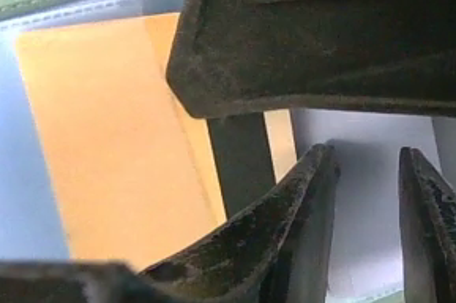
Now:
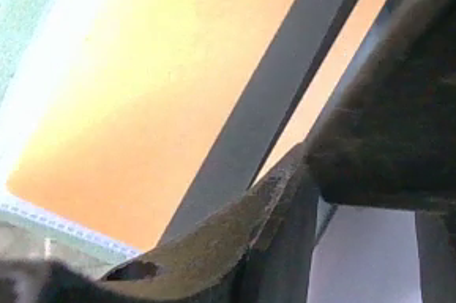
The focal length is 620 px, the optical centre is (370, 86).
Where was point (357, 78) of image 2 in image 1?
moved
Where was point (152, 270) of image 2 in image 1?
on the gripper
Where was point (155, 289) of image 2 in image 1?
on the gripper
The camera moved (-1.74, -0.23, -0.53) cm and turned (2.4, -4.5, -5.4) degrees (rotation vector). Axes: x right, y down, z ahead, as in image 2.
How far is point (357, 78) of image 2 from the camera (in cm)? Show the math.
Match in image 1: it moved, so can't triangulate
Depth ≈ 8.8 cm
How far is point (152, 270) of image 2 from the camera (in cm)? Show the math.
Match in image 1: it moves with the camera, so can't triangulate
Depth ≈ 7.4 cm
